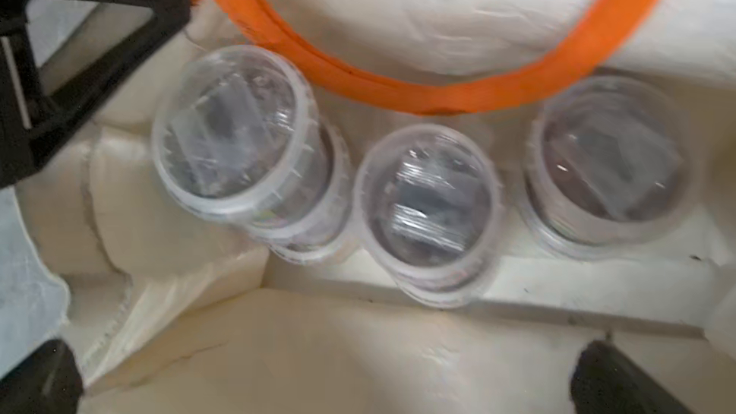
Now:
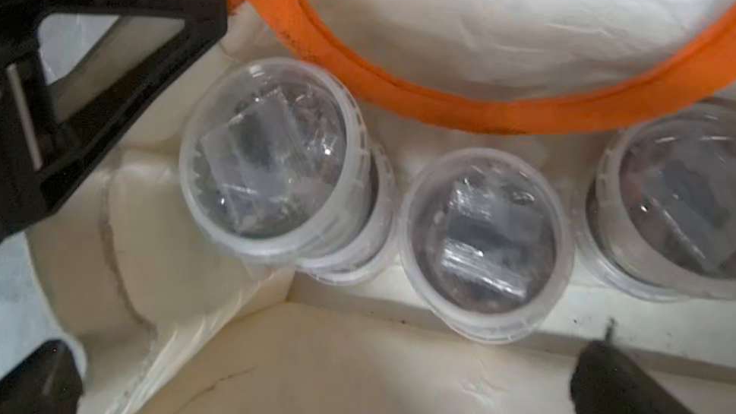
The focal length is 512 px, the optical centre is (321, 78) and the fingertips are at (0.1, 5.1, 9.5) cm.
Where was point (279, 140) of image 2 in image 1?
[240, 117]
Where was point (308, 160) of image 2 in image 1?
[265, 132]
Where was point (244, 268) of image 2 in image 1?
[215, 240]
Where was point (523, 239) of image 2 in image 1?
[462, 202]
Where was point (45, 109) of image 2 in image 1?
[33, 79]
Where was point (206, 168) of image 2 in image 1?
[176, 144]
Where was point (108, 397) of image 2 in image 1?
[90, 335]
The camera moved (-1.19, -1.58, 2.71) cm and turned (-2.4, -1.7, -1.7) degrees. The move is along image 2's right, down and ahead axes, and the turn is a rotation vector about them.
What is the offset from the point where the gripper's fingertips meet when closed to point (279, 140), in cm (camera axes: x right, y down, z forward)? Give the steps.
Match in image 1: (240, 117)
Lens distortion: small
Corrected for the turn = (240, 117) rotated by (2.4, 1.7, 1.7) degrees = (255, 93)
Disparity in y = 93 - 140 = -47 px
Pixels from centre = 93 - 78 = 15 px
Depth = (focal length * move down - pixels from centre * move ahead) / disparity = (512 * (-1.58) - 15 * 2.71) / (-47) = (-808.96 - 40.65) / (-47) = -849.61 / (-47) = 18.1 cm
Right of the camera = (x - centre x) * depth / focal length = (279 - 321) * 18.1 / 512 = -1.5 cm
Down from the camera = (y - centre y) * depth / focal length = (140 - 78) * 18.1 / 512 = 2.2 cm
Offset = (right, down, depth) - fingertips = (-1.5, 2.2, 18.1) - (0.1, 5.1, 9.5) = (-1.6, -2.9, 8.6) cm
Is that point where the fingertips would close? no
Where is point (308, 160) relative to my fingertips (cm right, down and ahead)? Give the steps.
Match in image 1: (265, 132)
Lens distortion: small
Corrected for the turn = (265, 132) rotated by (2.4, 1.7, 1.7) degrees = (279, 109)
Disparity in y = 109 - 160 = -51 px
Pixels from centre = 109 - 78 = 31 px
Depth = (focal length * move down - pixels from centre * move ahead) / disparity = (512 * (-1.58) - 31 * 2.71) / (-51) = (-808.96 - 84.01) / (-51) = -892.97 / (-51) = 17.5 cm
Right of the camera ≈ -0.4 cm
Down from the camera ≈ 2.6 cm
Offset = (right, down, depth) - fingertips = (-0.4, 2.6, 17.5) - (0.1, 5.1, 9.5) = (-0.5, -2.5, 8.0) cm
Is that point where the fingertips would close? no
